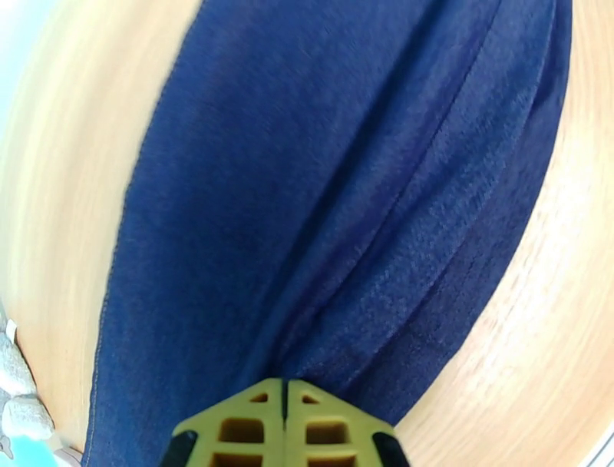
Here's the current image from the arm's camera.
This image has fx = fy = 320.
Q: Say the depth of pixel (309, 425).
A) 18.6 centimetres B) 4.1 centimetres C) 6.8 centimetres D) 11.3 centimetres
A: C)
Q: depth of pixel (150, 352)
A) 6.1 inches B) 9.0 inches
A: A)
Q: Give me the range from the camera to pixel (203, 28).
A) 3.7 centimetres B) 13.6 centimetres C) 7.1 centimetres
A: B)
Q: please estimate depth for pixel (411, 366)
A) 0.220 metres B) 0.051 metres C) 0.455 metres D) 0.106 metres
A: D)
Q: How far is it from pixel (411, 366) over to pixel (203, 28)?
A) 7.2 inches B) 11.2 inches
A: A)
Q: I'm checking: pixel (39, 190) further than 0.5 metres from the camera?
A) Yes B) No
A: B)
